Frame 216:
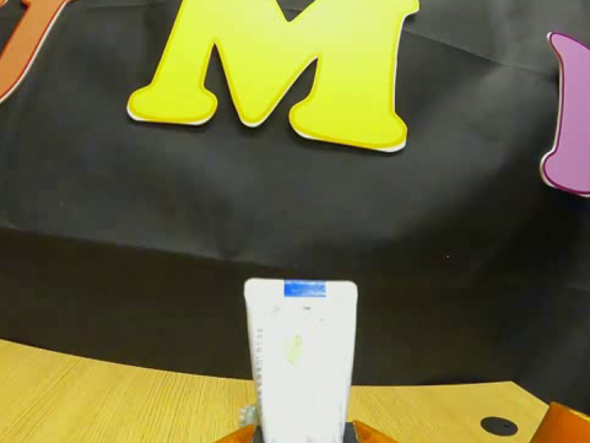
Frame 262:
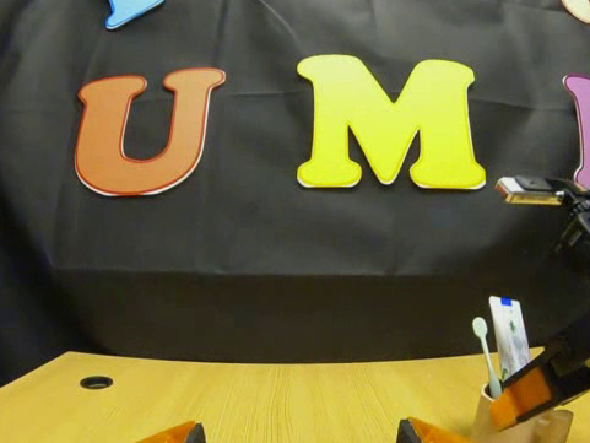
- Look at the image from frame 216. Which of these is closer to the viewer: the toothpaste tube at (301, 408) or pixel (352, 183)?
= toothpaste tube at (301, 408)
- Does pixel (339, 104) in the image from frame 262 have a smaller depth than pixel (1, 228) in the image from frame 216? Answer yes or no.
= no
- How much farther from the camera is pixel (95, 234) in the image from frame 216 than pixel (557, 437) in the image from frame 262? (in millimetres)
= 193
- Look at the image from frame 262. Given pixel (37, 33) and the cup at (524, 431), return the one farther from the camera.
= pixel (37, 33)
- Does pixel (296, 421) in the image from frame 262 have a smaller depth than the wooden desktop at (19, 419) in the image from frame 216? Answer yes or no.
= no
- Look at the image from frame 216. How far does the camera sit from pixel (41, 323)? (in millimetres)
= 409
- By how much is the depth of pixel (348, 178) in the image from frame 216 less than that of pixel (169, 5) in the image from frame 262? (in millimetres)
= 239
